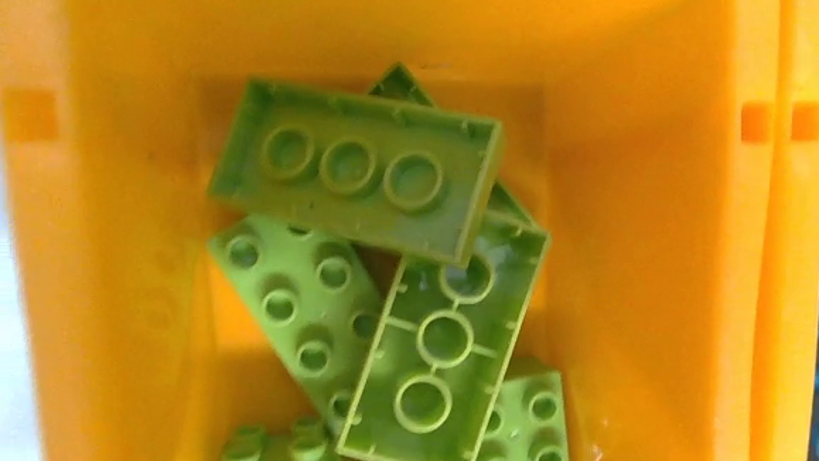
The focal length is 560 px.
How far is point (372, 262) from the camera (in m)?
0.155
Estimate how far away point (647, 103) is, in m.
0.116
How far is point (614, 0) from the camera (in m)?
0.104
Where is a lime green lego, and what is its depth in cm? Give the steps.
Position in the image: (378, 171)
Edges: (229, 136), (488, 195)
Size in pixels = √((488 − 229)² + (195 − 136)²) = 266 px
Physical size ≈ 6.2 cm
Depth = focal length × physical size / size in pixels = 560 × 6.2 / 266 = 13.1 cm
